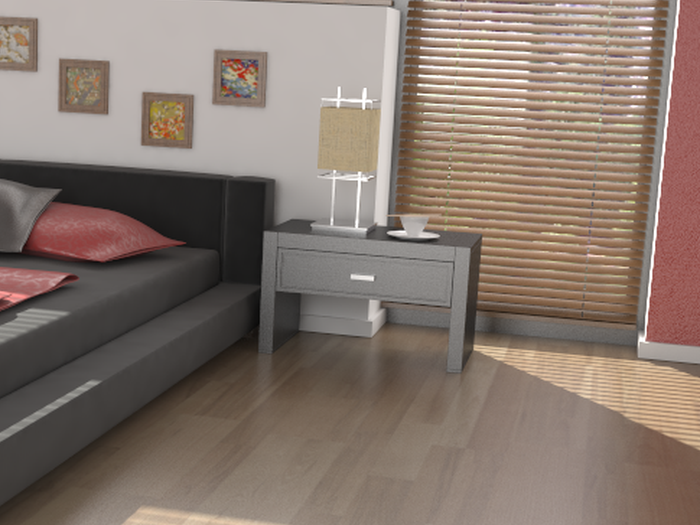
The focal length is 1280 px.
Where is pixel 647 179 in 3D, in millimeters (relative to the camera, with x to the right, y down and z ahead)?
(1091, -304, 4769)

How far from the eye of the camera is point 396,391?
13.0 feet

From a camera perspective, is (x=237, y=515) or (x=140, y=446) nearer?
(x=237, y=515)

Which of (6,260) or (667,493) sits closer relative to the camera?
(667,493)

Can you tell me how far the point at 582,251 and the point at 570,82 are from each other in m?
0.63

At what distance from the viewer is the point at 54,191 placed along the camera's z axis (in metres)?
4.43

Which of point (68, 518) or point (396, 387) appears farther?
point (396, 387)

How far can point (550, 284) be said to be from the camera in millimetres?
4886

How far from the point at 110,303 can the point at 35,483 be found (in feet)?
2.58

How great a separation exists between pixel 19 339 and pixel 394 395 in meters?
1.30

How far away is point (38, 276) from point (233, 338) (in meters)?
0.84

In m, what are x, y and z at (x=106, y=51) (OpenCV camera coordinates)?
(-0.92, -0.80, 4.81)

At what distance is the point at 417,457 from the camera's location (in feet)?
10.8

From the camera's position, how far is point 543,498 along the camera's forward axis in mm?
3042

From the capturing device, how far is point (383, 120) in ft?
15.4

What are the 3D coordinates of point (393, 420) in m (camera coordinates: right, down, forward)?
(0.12, 0.45, 3.64)

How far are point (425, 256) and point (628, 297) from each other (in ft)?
3.35

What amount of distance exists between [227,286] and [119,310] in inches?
37.6

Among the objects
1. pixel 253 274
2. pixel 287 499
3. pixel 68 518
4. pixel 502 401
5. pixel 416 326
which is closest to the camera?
pixel 68 518

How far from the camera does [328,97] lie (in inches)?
184

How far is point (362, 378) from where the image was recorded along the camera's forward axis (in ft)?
13.5

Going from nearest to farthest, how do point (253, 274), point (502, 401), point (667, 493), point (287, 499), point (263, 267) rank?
1. point (287, 499)
2. point (667, 493)
3. point (502, 401)
4. point (263, 267)
5. point (253, 274)

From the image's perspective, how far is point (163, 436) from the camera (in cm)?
335
